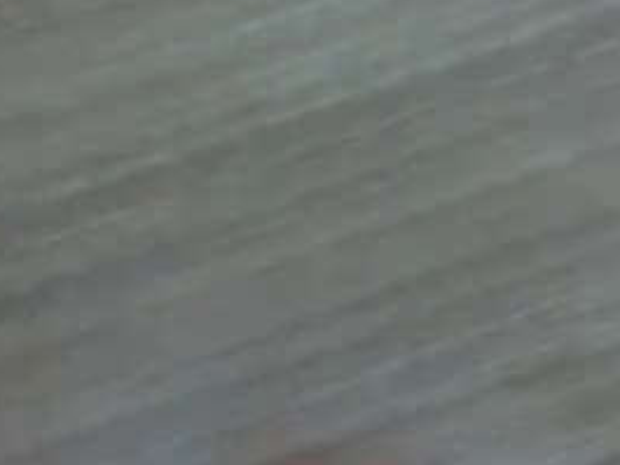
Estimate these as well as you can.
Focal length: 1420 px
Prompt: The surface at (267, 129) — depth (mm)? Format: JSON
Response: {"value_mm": 162}

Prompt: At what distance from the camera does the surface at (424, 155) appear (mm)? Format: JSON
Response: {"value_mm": 167}

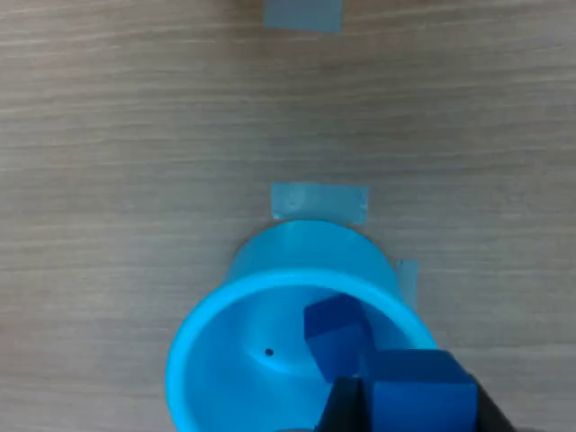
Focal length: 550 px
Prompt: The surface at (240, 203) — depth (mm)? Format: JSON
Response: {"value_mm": 253}

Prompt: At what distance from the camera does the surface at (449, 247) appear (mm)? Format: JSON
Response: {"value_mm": 252}

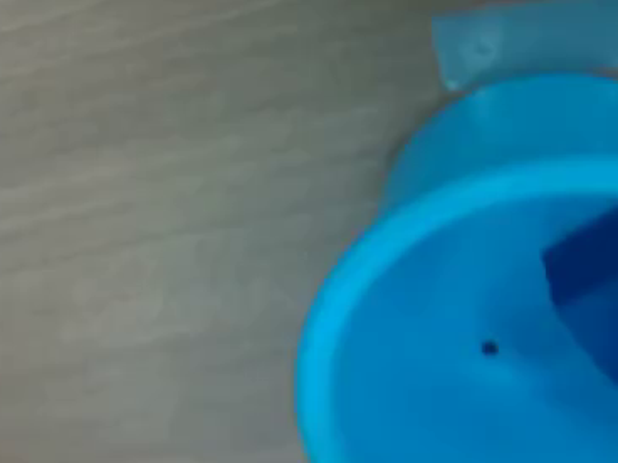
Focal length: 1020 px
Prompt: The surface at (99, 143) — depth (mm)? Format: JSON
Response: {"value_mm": 255}

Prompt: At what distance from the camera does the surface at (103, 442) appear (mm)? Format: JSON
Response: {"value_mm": 300}

